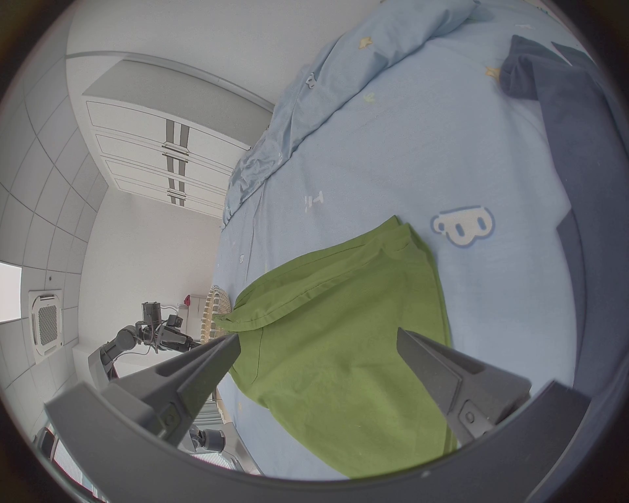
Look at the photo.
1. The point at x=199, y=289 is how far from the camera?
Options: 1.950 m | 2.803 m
2.803 m
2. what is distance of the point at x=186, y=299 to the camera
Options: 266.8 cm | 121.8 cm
266.8 cm
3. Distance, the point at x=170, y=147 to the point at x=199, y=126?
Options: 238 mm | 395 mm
395 mm
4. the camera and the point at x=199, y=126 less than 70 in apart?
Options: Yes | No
Yes
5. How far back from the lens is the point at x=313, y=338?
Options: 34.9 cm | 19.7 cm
19.7 cm
